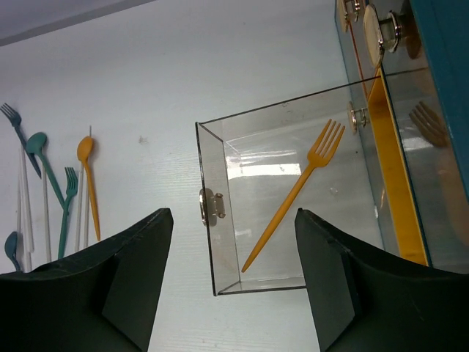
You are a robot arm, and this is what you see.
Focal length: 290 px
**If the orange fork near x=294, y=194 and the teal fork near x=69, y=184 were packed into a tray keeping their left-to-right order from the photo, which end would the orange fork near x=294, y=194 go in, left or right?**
Right.

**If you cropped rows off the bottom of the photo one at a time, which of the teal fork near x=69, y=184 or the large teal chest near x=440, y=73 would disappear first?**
The teal fork.

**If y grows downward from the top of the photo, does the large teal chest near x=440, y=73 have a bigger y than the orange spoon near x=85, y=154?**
No.

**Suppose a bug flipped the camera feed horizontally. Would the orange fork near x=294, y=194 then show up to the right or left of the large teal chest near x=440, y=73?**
Right.

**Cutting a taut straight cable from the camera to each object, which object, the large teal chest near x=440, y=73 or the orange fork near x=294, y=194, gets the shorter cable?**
The large teal chest.

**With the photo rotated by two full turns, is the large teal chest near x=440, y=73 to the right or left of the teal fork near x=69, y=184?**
Right.

